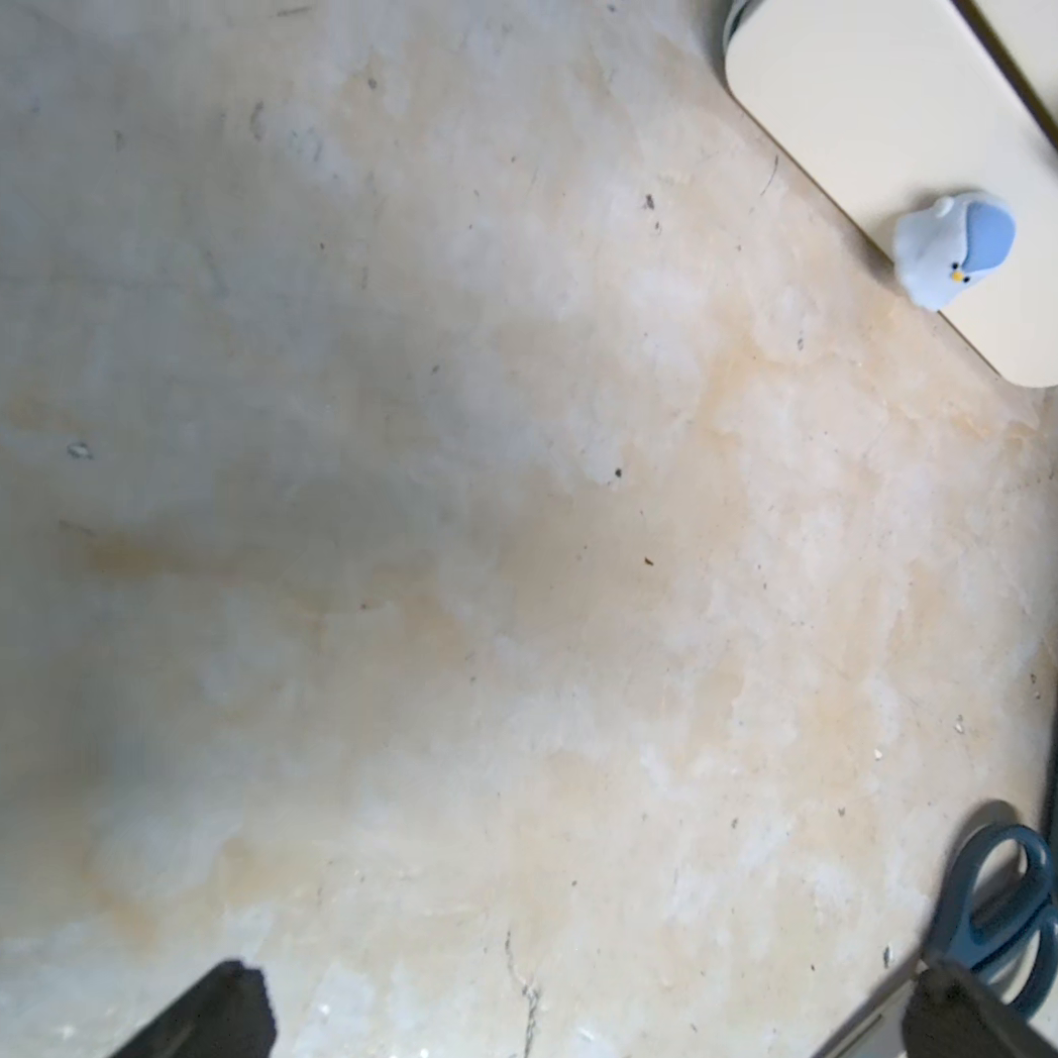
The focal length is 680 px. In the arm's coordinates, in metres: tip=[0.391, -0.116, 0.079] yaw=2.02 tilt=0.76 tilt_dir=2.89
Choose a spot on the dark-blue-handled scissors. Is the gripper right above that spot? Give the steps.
Dark-blue-handled scissors: at (984, 940)
Where the gripper would land: (453, 881)
Offset right in the image ≈ 0.184 m
Offset up in the image ≈ -0.043 m
Image right, in the arm's axes = (cos(yaw), sin(yaw)) = (cos(2.02), sin(2.02)) = (-0.434, 0.901)
Image up, in the arm's axes = (-sin(yaw), cos(yaw)) = (-0.901, -0.434)
Move = offset right * image right + offset up * image up = 0.184 * (-0.434, 0.901) + (-0.043) * (-0.901, -0.434) = (-0.041, 0.184) m
New position = tip + move = (0.391, -0.116) + (-0.041, 0.184) = (0.350, 0.068) m
Distance to move = sqrt((-0.041)^2 + 0.184^2) = 0.189 m
Lined up (within 0.02 m)? 0.189 >= 0.02, so no
